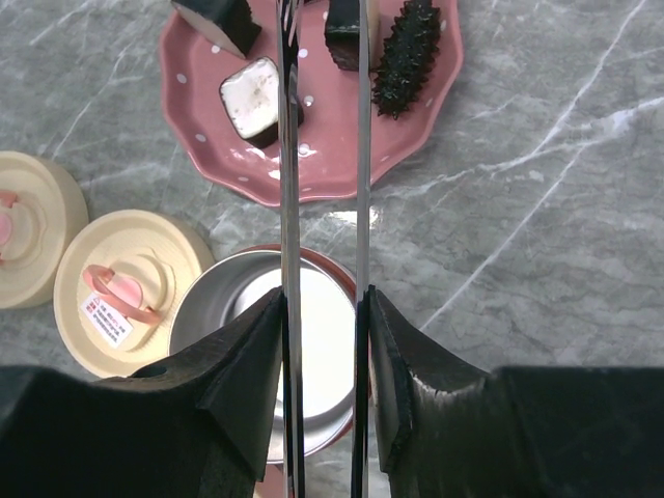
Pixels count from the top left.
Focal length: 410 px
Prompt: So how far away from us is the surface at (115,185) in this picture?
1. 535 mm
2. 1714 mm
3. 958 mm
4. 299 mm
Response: 4.

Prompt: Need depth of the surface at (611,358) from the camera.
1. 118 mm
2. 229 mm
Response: 2.

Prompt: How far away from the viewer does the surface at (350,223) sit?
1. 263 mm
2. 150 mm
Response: 1.

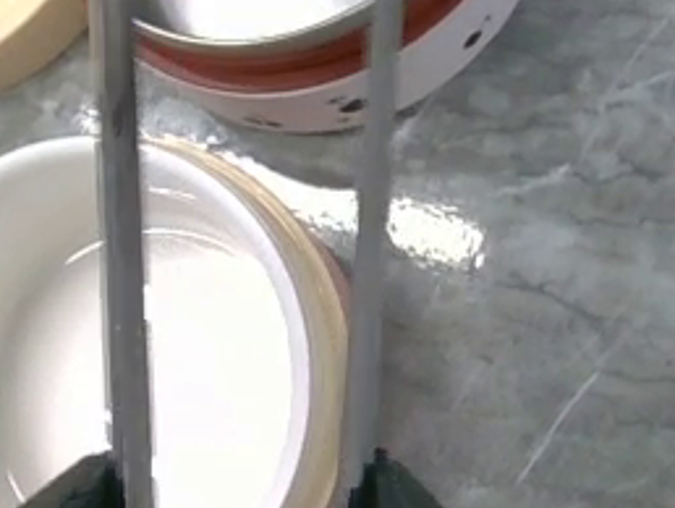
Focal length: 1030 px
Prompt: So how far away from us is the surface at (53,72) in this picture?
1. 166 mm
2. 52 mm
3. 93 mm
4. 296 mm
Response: 4.

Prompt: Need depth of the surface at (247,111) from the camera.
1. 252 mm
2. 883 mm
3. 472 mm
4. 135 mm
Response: 1.

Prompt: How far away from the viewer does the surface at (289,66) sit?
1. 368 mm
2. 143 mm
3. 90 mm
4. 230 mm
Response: 4.

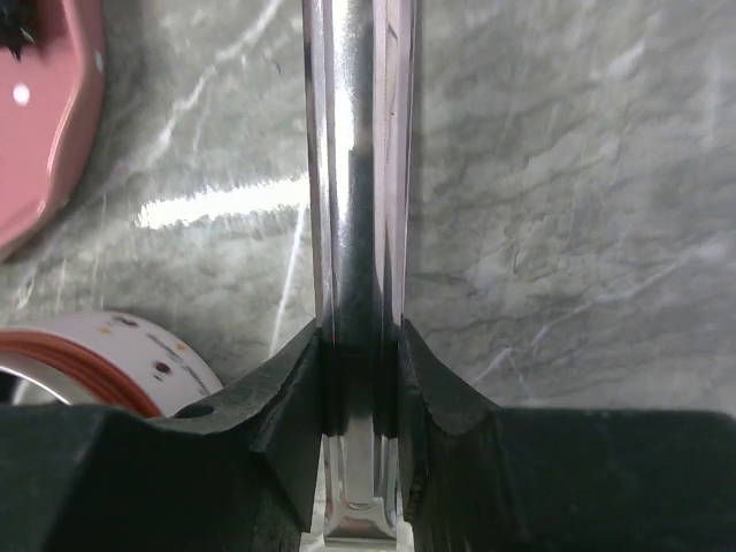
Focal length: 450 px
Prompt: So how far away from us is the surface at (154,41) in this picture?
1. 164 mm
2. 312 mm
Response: 1.

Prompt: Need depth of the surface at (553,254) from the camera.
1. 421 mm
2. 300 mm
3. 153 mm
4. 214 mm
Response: 3.

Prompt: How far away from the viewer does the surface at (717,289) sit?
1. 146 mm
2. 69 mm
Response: 1.

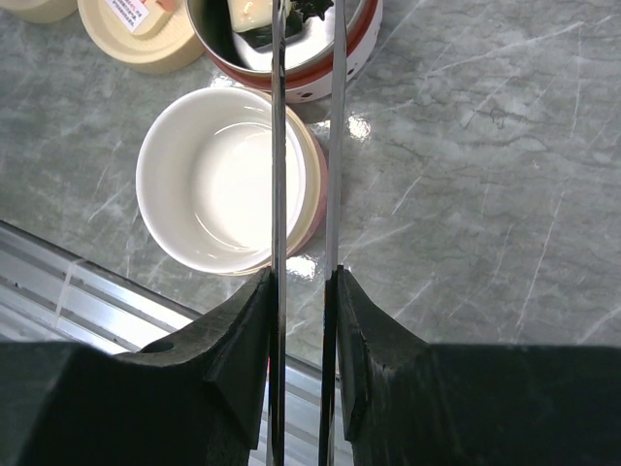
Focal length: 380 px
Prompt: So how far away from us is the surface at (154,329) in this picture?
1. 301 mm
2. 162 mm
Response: 1.

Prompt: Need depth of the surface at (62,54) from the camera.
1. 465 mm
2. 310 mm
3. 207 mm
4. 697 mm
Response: 2.

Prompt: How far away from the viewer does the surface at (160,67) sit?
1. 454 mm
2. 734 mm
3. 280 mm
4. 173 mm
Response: 3.

